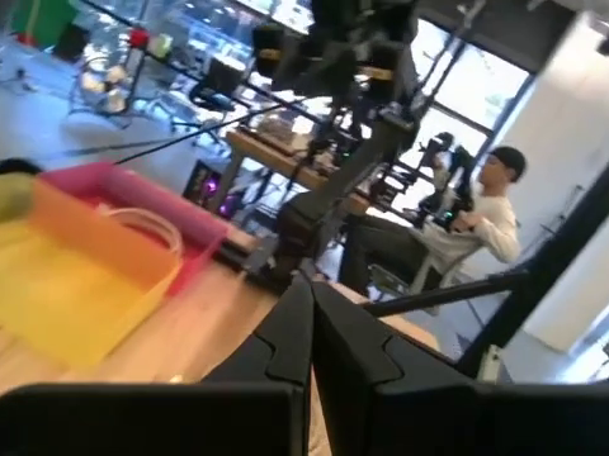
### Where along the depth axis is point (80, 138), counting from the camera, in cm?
325.6

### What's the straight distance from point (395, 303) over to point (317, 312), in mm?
644

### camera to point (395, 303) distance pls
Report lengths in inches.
27.7

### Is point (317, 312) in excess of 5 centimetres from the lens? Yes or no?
yes

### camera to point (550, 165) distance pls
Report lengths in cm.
424.8

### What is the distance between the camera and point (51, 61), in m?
4.575

